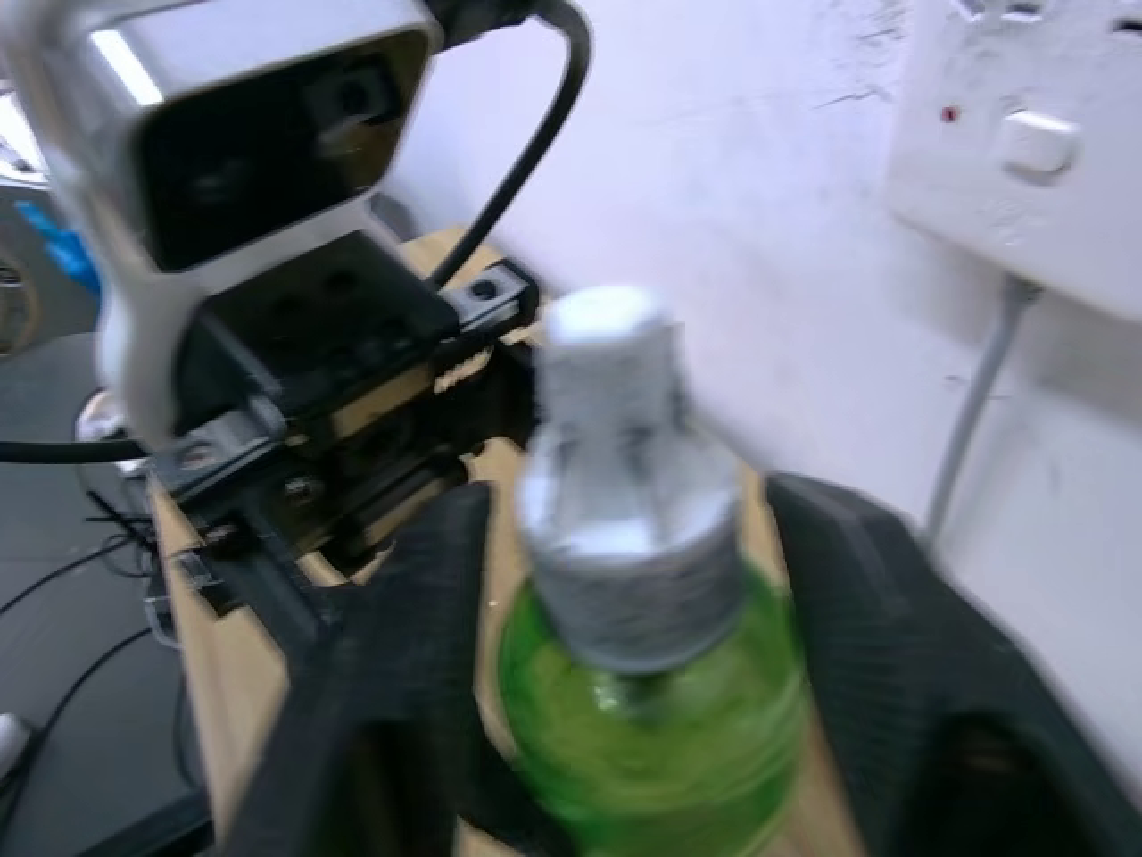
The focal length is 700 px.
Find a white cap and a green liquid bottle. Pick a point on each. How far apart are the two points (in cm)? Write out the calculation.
White cap: at (628, 491), depth ~ 8.7 cm
Green liquid bottle: at (652, 686), depth ~ 9.7 cm
Gap across the image ~ 2.9 cm
Depth gap = 9.7 - 8.7 = 1.0 cm
Straight-line distance = sqrt(gap across the image**2 + depth gap**2) = sqrt(2.9**2 + 1.0**2) = 3.1 cm
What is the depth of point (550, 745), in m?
0.101
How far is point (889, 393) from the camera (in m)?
0.309
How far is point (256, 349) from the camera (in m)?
0.122
